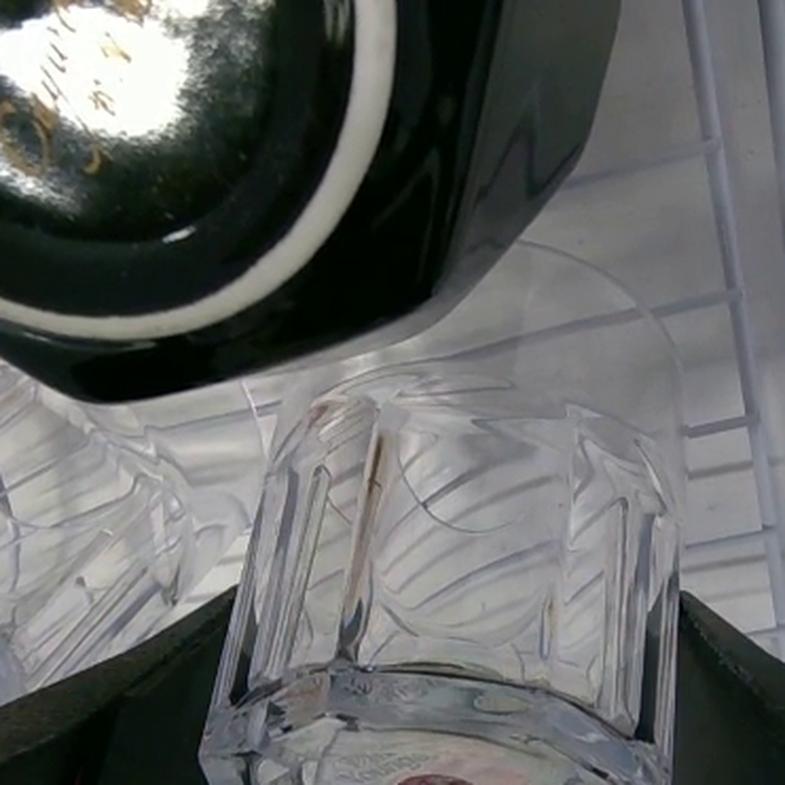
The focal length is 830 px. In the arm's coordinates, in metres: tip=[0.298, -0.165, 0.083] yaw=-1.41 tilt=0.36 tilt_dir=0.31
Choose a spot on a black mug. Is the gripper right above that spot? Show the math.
Black mug: pixel (183, 163)
Going straight down, the gripper lands at: (463, 605)
Gap right in the image ≈ -0.012 m
Gap up in the image ≈ 0.082 m
Image right, in the arm's axes = (cos(yaw), sin(yaw)) = (cos(-1.41), sin(-1.41)) = (0.160, -0.987)
Image up, in the arm's axes = (-sin(yaw), cos(yaw)) = (0.987, 0.160)
Move = gap right · image right + gap up · image up = -0.012 · (0.160, -0.987) + 0.082 · (0.987, 0.160) = (0.079, 0.025) m
New position = tip + move = (0.298, -0.165) + (0.079, 0.025) = (0.377, -0.140) m
Distance to move = √(0.079² + 0.025²) = 0.083 m
Lined up (within 0.02 m)? 0.083 ≥ 0.02, so no
